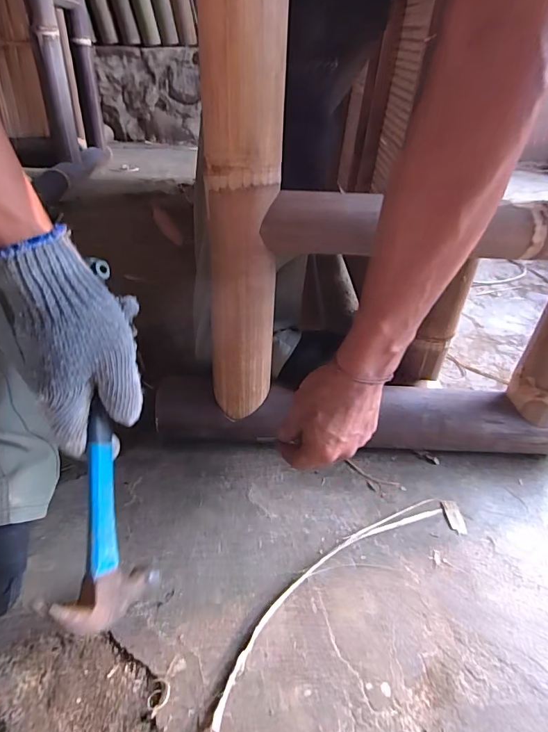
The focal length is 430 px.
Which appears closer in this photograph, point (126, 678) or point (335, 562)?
point (126, 678)

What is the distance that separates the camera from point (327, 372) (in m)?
0.37

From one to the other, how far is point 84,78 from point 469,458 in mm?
1512

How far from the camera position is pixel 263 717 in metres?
0.31

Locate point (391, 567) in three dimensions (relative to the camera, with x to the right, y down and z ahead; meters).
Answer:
(0.109, 0.188, 0.404)

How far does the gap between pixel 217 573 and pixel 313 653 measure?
0.10 metres

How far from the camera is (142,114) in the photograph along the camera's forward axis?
1.82 meters

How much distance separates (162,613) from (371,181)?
2.609 ft

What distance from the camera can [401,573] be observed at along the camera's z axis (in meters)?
0.40

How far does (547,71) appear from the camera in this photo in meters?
0.22

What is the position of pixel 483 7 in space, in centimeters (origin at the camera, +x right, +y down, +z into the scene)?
(9.7, -16.7, 20.6)

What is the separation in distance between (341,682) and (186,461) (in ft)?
0.85

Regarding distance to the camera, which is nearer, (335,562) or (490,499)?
(335,562)

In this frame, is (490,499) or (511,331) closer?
(490,499)

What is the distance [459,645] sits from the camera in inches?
13.99

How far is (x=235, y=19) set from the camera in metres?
0.27

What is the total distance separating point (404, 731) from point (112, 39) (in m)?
2.18

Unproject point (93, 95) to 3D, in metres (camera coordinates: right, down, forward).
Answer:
(-0.577, -0.860, 1.355)

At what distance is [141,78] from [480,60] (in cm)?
195.6

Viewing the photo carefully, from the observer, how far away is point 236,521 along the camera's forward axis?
1.423 ft

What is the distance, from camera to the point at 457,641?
357 mm

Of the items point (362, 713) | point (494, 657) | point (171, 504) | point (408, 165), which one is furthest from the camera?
point (171, 504)

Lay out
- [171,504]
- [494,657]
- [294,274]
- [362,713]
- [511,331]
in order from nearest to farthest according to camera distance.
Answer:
[362,713] → [494,657] → [171,504] → [294,274] → [511,331]
